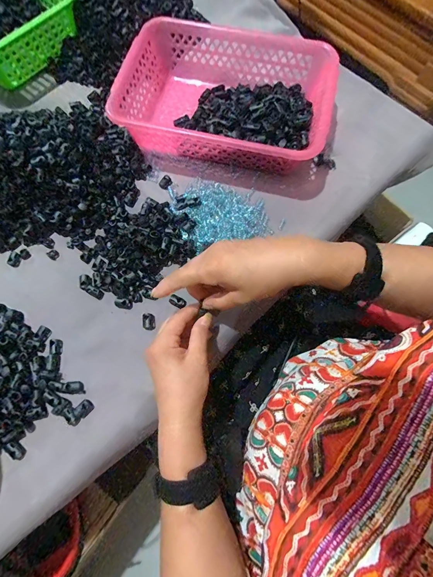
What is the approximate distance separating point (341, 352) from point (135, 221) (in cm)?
33.1

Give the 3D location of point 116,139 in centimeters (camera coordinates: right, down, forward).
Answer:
(-16.1, -24.1, 45.5)

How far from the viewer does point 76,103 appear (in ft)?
1.618

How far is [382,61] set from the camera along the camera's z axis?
1.083 m

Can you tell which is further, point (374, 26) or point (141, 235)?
point (374, 26)

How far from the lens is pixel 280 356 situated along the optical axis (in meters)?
0.446

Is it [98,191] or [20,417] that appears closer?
[20,417]

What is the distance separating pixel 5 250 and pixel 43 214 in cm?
7.7

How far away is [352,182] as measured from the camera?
17.49 inches

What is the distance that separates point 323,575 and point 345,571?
0.044 ft

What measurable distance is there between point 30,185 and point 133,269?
190 mm

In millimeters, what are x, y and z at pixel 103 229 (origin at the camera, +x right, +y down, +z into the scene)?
(-165, -86, 415)

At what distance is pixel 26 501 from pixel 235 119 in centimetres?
55.3

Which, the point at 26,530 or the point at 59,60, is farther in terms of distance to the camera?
the point at 59,60

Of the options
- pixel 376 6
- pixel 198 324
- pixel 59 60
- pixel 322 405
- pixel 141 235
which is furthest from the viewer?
pixel 376 6

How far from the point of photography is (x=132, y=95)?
1.440 ft

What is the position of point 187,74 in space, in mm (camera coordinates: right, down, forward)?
(-51, -382, 505)

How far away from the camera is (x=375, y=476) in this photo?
0.198 m

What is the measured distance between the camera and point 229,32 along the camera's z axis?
443mm

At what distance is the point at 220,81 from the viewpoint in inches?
19.81

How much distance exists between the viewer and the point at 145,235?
39.1 centimetres

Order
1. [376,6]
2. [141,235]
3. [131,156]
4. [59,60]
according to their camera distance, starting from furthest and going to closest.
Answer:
[376,6]
[59,60]
[131,156]
[141,235]

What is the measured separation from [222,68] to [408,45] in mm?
960
